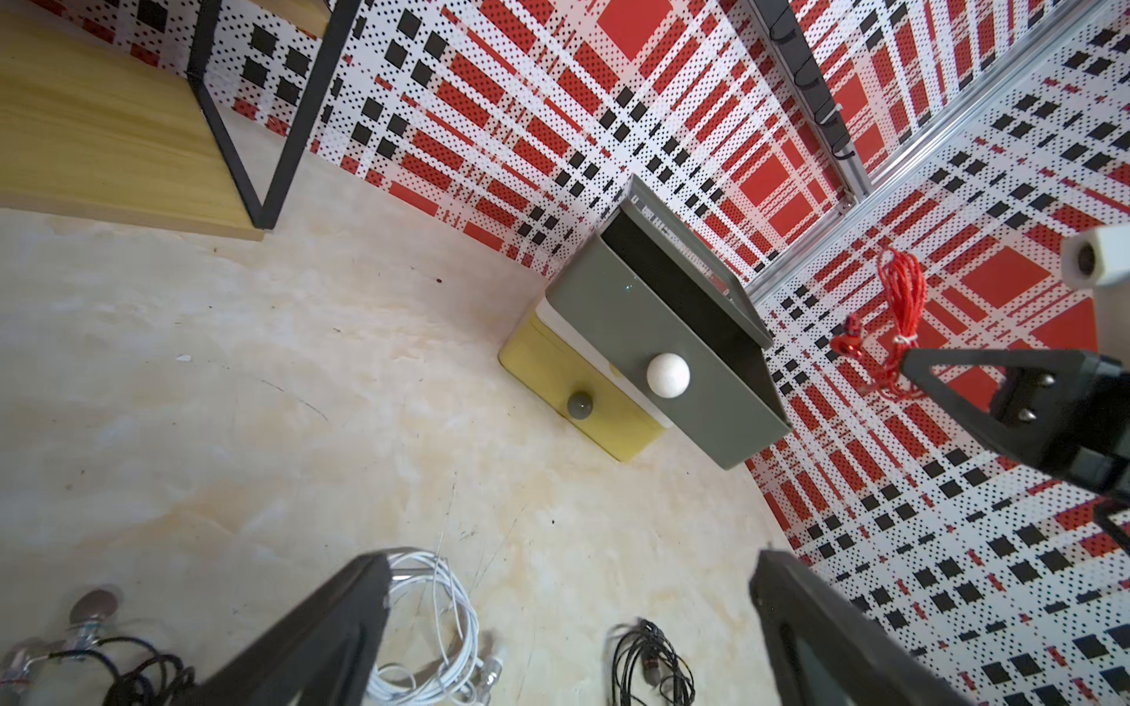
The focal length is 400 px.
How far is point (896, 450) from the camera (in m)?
0.64
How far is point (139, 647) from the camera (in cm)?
16.7
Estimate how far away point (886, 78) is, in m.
0.61
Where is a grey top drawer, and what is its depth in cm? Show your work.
Location: (614, 310)
Edges: (568, 264), (759, 450)
Span in pixels = √((759 − 568)² + (450 − 264)²) = 267 px
Physical span ≈ 18.8 cm
Distance from the camera = focal length × physical span / span in pixels = 400 × 18.8 / 267 = 28.2 cm
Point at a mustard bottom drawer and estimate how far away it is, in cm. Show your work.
Location: (539, 359)
Edges: (512, 335), (643, 448)
Span in pixels = √((643 − 512)² + (448 − 335)²) = 173 px
Physical span ≈ 19.6 cm
Distance from the camera = focal length × physical span / span in pixels = 400 × 19.6 / 173 = 45.3 cm
